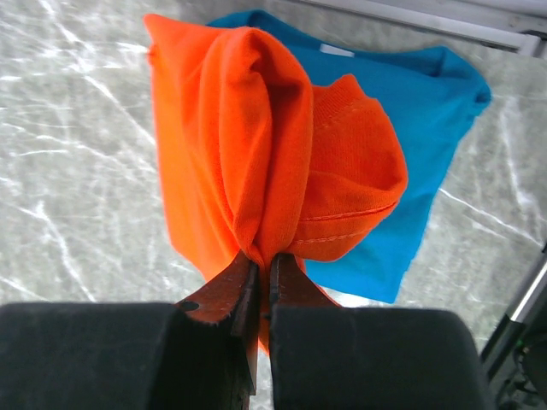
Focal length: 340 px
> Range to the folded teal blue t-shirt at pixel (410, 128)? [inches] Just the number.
10.3
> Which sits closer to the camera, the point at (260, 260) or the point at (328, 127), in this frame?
point at (260, 260)
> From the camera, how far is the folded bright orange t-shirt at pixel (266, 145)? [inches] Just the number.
5.0
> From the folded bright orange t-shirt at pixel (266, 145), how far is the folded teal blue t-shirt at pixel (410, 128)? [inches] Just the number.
7.0
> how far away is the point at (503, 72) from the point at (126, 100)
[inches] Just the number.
12.8
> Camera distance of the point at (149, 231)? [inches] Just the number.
14.3
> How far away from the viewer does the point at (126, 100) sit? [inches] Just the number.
12.3
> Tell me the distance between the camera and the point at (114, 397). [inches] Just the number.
1.1
